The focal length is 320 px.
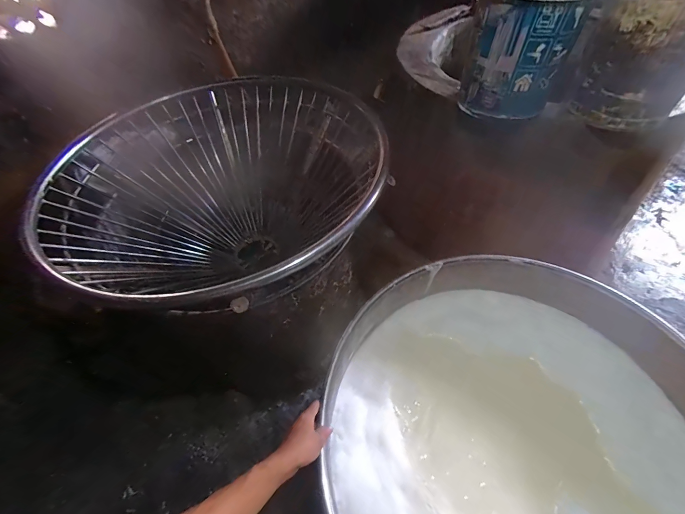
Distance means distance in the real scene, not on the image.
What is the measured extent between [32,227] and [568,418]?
1247 mm

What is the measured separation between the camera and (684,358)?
691 millimetres

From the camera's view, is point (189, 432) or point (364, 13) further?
point (364, 13)

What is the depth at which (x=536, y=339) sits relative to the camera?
81.4 cm

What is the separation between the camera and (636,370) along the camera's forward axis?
28.58 inches

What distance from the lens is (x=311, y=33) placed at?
5.677 feet

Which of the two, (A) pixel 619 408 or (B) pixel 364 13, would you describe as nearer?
(A) pixel 619 408

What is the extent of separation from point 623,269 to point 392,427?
1.672 metres

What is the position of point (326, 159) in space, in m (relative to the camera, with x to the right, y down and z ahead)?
(-0.052, -0.319, 1.061)

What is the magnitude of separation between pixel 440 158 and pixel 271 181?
2.227 ft

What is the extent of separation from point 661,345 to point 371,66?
197.7 centimetres

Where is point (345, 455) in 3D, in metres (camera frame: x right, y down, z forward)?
(0.007, 0.413, 0.673)

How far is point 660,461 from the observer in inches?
25.00

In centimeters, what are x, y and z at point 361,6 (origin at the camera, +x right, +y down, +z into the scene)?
(10.3, -137.9, 177.9)

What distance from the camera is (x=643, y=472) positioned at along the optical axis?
2.091 feet

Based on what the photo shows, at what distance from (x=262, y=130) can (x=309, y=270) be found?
0.613m

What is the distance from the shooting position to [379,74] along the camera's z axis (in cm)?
206.7

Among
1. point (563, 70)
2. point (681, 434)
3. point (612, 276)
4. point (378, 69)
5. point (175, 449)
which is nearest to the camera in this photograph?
point (681, 434)

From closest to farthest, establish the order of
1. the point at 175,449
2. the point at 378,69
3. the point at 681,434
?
1. the point at 681,434
2. the point at 175,449
3. the point at 378,69

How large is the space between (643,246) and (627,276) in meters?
0.295

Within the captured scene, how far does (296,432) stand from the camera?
51.8 cm

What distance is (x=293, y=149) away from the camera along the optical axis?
44.00 inches

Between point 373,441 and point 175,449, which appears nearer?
point 373,441
